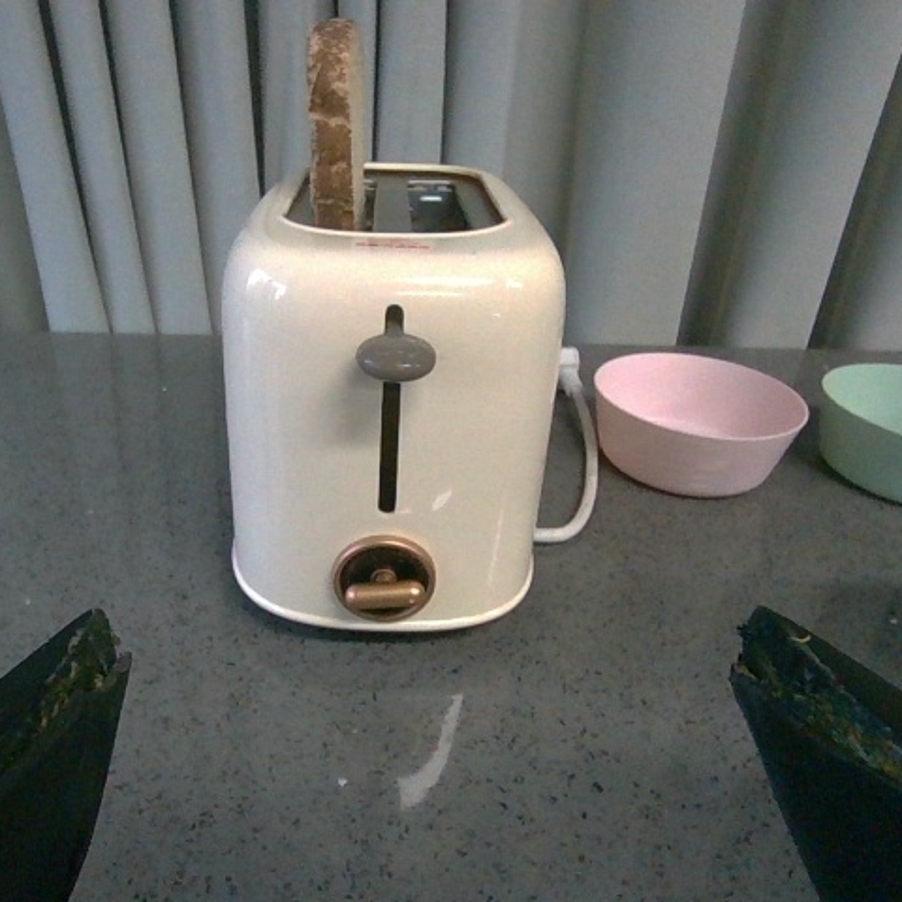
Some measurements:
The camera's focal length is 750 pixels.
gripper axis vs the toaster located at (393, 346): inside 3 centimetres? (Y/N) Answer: Y
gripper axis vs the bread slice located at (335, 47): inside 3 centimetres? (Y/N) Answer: N
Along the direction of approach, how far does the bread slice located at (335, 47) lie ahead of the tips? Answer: Looks like 24.8 centimetres.
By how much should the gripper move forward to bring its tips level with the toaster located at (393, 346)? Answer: Close to 13.7 centimetres.
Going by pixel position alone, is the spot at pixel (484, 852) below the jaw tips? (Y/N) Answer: Y.
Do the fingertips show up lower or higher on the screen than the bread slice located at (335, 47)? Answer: In the picture, the fingertips appear lower than the bread slice located at (335, 47).
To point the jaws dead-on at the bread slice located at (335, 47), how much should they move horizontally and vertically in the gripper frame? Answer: Move the gripper 1.4 centimetres to the left and 6.4 centimetres up.
